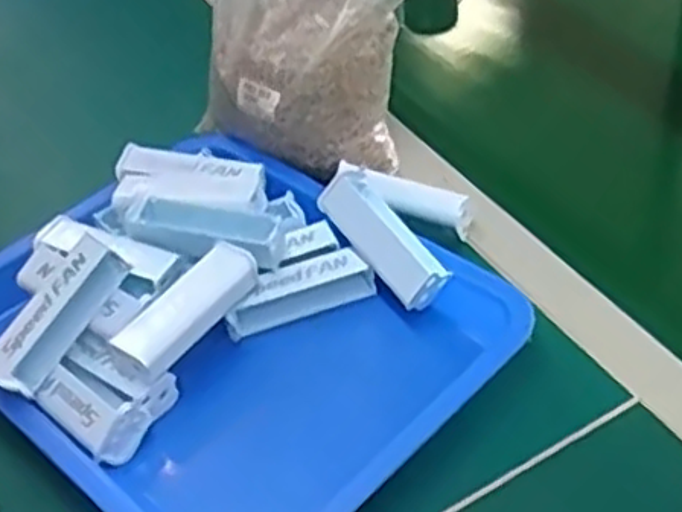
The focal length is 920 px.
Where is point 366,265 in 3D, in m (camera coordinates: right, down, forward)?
(0.017, 0.007, 0.612)

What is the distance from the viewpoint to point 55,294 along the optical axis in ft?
1.835

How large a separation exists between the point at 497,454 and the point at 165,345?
0.679 ft

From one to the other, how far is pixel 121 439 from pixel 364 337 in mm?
169

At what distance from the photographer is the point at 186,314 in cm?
56.6

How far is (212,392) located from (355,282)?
0.384ft

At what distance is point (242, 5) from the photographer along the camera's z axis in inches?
26.96

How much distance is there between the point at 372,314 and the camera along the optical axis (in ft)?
2.003

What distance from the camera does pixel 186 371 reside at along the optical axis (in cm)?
59.2

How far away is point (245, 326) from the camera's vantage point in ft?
1.970

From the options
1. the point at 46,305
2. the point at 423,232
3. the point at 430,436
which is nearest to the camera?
the point at 430,436

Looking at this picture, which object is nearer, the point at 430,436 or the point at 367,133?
the point at 430,436

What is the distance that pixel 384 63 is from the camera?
693 millimetres

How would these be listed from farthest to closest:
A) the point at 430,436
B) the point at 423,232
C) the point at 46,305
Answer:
1. the point at 423,232
2. the point at 46,305
3. the point at 430,436

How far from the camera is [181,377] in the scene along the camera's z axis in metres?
0.591

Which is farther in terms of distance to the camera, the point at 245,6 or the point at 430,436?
the point at 245,6

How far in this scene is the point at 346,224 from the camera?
61.5 cm

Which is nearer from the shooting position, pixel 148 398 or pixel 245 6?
pixel 148 398

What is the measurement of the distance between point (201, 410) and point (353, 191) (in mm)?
173

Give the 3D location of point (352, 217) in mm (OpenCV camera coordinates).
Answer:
(8, -26, 613)

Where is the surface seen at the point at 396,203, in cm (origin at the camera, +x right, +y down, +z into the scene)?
(3.8, -3.6, 62.7)

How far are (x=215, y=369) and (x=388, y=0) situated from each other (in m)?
0.284

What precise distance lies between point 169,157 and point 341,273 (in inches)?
6.43
